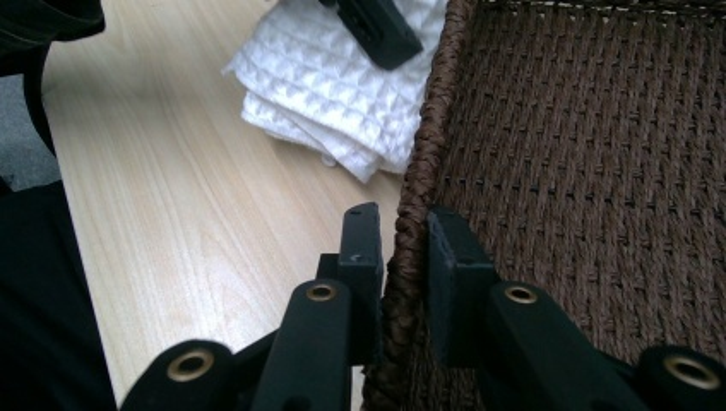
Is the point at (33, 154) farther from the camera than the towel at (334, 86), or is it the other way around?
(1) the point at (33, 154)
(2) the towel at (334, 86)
(1)
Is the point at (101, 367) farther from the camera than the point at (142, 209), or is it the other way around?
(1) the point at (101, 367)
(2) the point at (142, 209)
(1)
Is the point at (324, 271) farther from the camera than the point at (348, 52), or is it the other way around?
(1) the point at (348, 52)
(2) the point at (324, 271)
(1)
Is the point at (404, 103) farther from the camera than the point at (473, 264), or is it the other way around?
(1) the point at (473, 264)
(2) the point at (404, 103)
(2)
